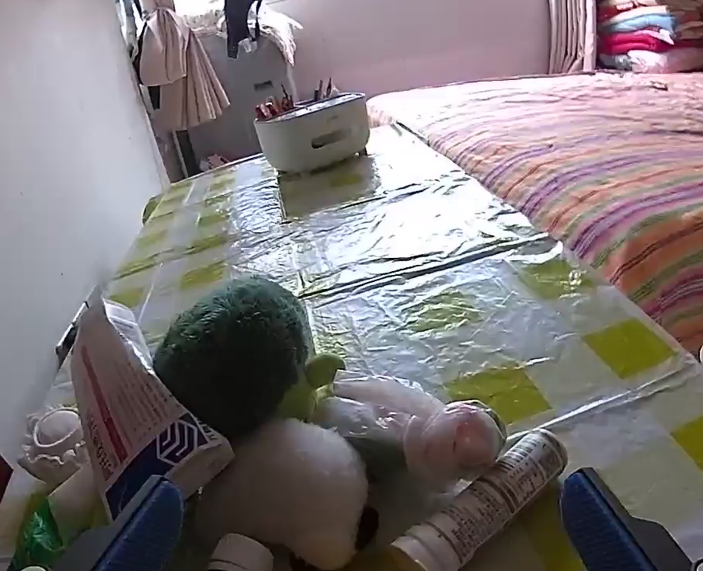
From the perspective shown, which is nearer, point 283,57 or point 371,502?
point 371,502

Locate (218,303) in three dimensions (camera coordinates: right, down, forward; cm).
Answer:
(-7.2, 0.9, 25.3)

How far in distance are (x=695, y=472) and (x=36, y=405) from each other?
2.739 feet

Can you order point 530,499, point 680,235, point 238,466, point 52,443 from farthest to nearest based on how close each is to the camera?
point 680,235 > point 52,443 > point 238,466 > point 530,499

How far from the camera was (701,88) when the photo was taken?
4.327 feet

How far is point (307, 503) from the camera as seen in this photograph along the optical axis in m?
0.21

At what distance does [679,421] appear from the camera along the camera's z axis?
0.24 m

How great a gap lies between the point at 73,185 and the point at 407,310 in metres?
0.91

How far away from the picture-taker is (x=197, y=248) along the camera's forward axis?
0.66 metres

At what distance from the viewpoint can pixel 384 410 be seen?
23.5 centimetres

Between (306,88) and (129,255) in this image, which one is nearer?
(129,255)

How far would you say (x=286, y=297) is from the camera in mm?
277

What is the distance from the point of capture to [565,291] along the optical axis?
1.270ft

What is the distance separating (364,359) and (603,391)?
179 mm

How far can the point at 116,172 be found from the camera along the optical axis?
1222mm

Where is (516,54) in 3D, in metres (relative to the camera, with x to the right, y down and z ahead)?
(1.042, -1.533, 2.727)

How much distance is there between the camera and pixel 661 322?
1.420 ft

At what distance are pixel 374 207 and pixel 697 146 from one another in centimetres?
61.5

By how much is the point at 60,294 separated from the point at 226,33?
154.1cm

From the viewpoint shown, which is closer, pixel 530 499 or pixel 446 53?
pixel 530 499

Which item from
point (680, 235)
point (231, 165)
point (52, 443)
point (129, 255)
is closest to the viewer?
point (52, 443)

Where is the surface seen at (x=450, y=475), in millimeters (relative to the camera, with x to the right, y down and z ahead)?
(49, 93, 218)

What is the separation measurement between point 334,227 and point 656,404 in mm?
445
